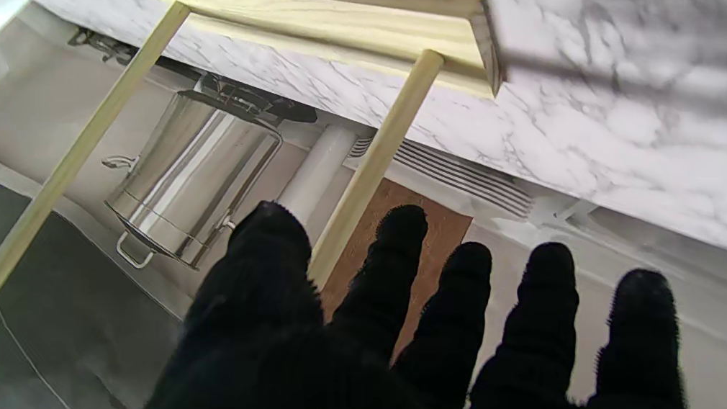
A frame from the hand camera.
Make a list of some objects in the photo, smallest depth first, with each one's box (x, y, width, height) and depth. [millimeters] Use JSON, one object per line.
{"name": "brown wooden board", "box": [321, 179, 151, 180], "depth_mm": 483}
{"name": "white cylinder", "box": [277, 125, 80, 98], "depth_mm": 544}
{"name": "stainless steel pot", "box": [103, 91, 179, 178], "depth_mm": 626}

